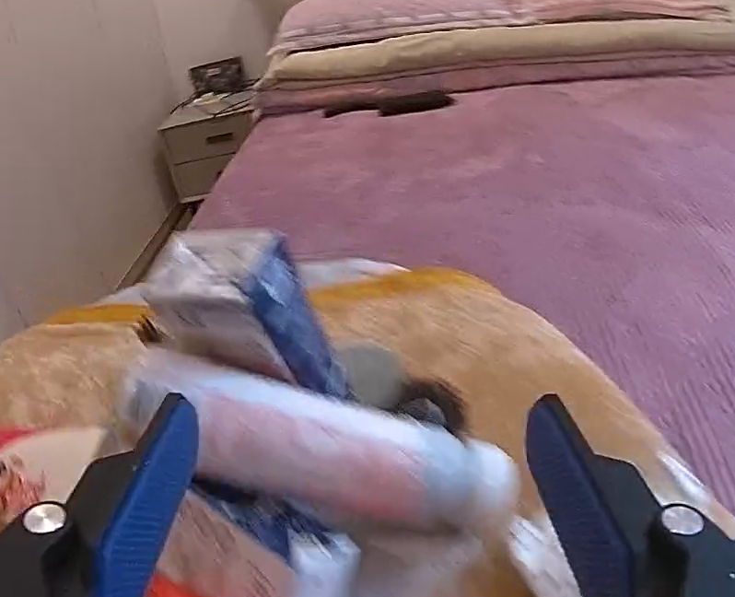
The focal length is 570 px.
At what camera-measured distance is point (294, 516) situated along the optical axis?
220 mm

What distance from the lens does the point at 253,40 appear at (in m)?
2.173

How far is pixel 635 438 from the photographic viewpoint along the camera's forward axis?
0.266 metres

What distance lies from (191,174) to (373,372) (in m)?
2.012

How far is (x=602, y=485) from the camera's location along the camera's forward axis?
0.292ft

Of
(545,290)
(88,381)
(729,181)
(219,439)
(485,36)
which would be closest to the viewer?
(219,439)

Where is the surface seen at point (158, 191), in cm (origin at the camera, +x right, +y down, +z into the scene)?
(-84.9, -42.9, 217.1)

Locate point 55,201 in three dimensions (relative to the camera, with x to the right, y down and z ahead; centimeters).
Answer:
(-95.0, -28.5, 152.5)

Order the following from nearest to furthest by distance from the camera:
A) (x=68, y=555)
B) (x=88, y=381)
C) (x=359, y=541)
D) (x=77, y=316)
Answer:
(x=68, y=555) < (x=359, y=541) < (x=88, y=381) < (x=77, y=316)

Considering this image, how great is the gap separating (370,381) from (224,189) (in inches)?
35.72

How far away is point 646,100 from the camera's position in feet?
3.955

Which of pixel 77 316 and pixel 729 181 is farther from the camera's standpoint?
pixel 729 181

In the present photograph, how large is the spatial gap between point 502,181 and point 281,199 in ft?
1.345

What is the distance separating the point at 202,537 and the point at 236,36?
2340mm

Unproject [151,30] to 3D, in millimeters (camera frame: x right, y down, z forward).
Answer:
(-920, -1123, 2089)

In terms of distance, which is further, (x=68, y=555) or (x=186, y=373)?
(x=186, y=373)

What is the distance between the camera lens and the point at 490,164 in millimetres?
1027

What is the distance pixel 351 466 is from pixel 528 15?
1544 mm

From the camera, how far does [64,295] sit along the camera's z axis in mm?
1559

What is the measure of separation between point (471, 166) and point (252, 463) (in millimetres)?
909

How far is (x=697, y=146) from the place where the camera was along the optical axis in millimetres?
964

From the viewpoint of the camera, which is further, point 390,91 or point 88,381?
point 390,91

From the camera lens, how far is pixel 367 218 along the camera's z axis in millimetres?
925
